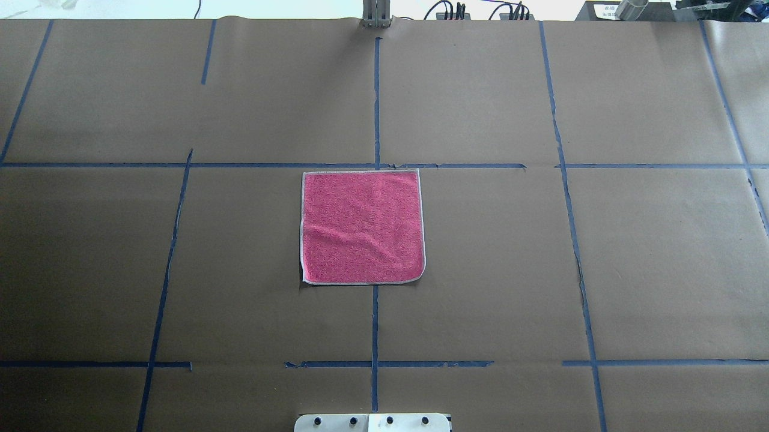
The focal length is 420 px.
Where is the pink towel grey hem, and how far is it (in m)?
(358, 227), 0.846 m
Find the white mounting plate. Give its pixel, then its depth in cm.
(410, 422), 71.0 cm
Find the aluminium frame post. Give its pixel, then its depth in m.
(376, 14), 0.990 m
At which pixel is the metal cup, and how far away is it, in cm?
(627, 10), 107.6 cm
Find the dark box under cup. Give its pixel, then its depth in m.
(620, 10), 1.090 m
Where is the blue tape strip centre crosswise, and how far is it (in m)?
(171, 165), 0.895 m
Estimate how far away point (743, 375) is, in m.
0.759
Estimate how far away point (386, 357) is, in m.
0.759
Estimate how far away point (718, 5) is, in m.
1.167
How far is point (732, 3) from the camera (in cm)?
112.3
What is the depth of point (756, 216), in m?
0.861
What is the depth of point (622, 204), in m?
0.868
